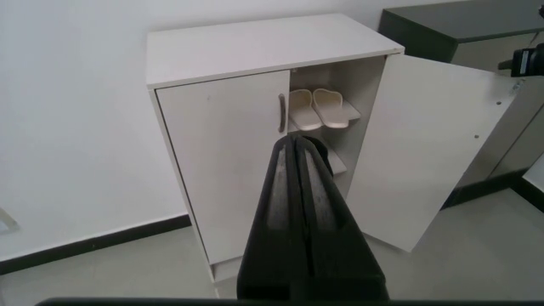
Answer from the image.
What depth does the camera see the spot at (433, 252) at?
=> 109.2 cm.
How far does the camera sit from the spot at (37, 195)?
=> 83.2 cm.
For the spot at (116, 234) and the spot at (420, 202), whose distance to the camera is larger?
=> The spot at (116, 234).
Please tell me the depth of the spot at (459, 234) as seen from the camera.
=> 115.5 cm.
What's the range from the camera to the spot at (322, 35)?
=> 61.1 cm.
Determine whether the spot at (254, 97) is positioned at a distance of less than 100 cm from the camera.
=> Yes.
I'd like to know the distance between the spot at (254, 97) and the spot at (459, 234).
=> 112.6 cm.
